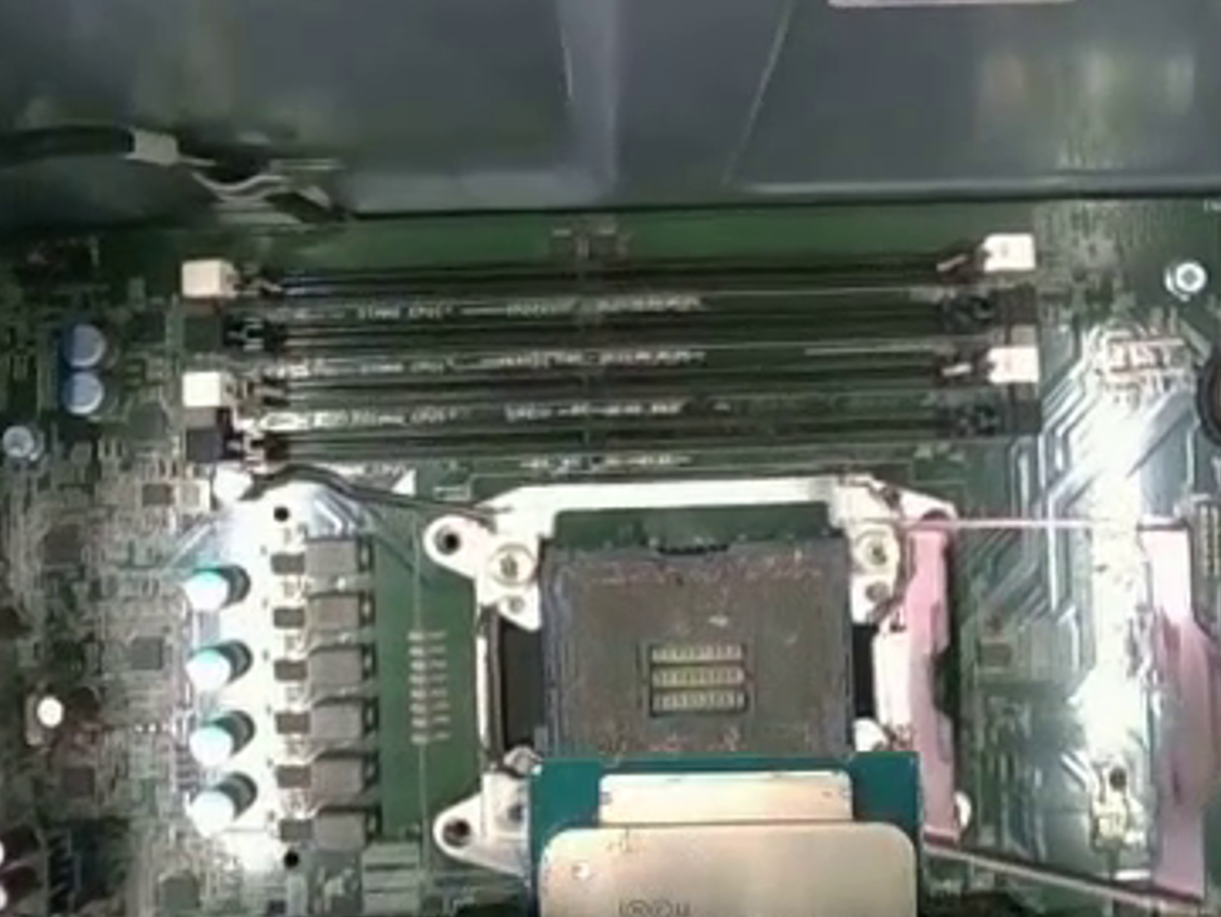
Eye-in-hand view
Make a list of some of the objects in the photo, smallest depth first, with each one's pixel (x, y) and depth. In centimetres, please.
1. cylindrical capacitor: [214, 742]; 25.1 cm
2. cylindrical capacitor: [214, 668]; 25.1 cm
3. cylindrical capacitor: [221, 803]; 25.1 cm
4. cylindrical capacitor: [214, 587]; 25.2 cm
5. cylindrical capacitor: [82, 394]; 25.2 cm
6. cylindrical capacitor: [86, 346]; 25.3 cm

